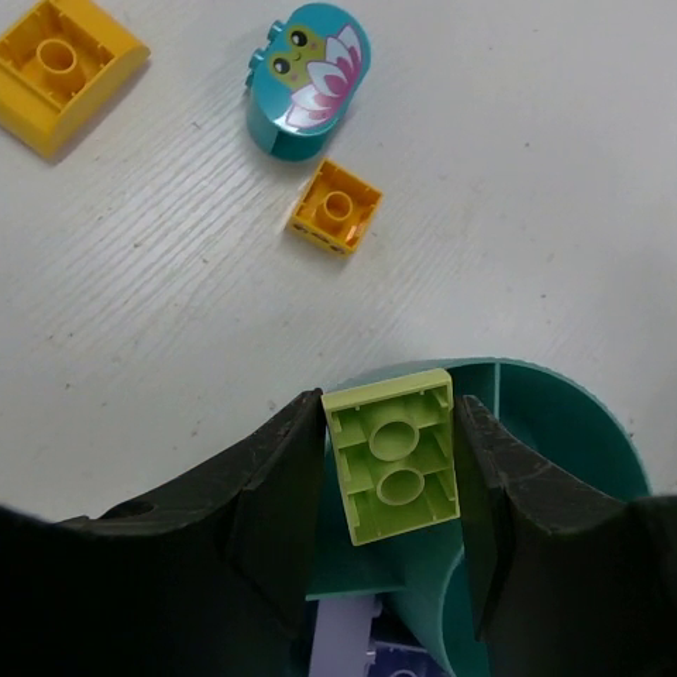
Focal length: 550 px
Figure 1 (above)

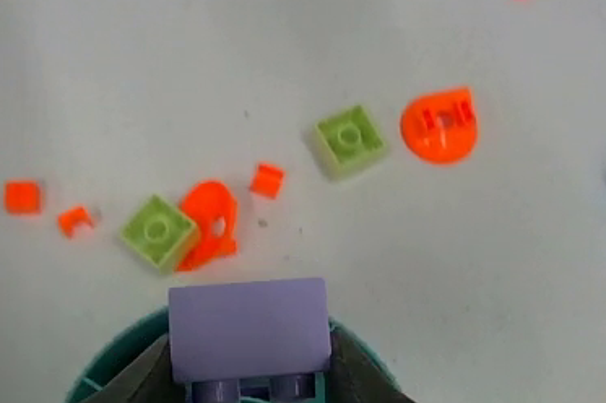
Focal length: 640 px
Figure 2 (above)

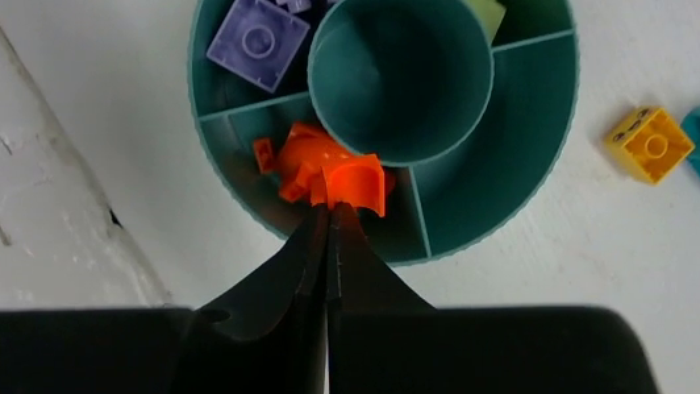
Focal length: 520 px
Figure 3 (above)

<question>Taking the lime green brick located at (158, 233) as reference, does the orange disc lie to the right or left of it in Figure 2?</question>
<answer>right</answer>
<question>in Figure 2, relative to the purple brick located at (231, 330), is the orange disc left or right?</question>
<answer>right</answer>
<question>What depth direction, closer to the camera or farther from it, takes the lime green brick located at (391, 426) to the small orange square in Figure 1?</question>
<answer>farther</answer>
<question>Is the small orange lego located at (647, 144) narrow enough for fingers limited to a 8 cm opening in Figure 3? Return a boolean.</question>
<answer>true</answer>
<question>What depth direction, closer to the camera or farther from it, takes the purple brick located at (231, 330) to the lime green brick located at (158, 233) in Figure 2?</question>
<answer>farther</answer>
